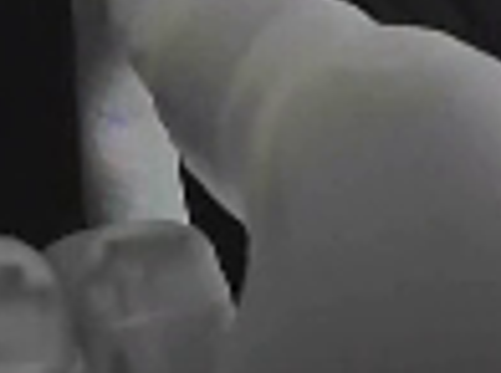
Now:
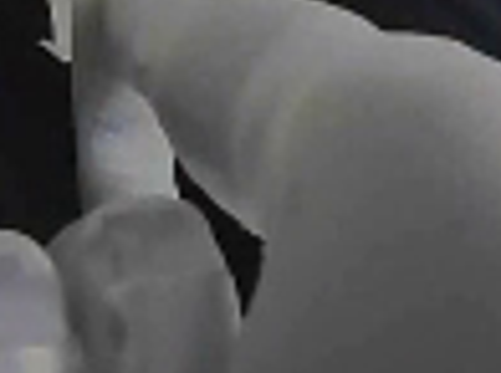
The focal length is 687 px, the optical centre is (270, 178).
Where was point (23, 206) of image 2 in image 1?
out of view
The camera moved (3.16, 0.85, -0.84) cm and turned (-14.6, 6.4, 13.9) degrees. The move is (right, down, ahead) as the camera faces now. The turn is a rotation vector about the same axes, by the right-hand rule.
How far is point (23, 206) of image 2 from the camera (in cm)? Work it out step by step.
Match in image 1: out of view, so can't triangulate
Depth ≈ 58.9 cm
